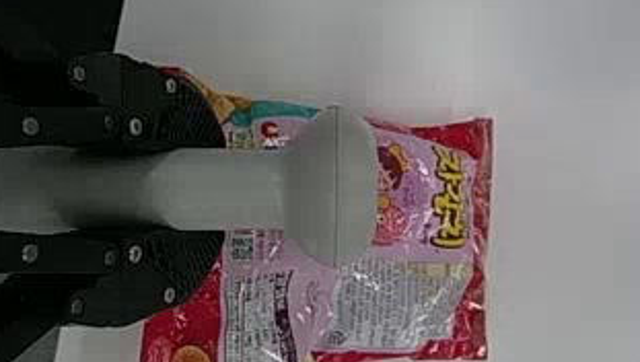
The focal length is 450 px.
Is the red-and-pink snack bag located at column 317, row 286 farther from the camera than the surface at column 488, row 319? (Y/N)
N
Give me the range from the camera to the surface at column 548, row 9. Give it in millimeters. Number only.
404
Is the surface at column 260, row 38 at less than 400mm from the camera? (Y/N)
Y
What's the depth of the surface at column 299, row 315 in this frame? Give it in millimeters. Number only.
253
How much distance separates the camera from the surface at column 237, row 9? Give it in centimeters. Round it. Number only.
30
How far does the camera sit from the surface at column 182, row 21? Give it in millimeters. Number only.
284
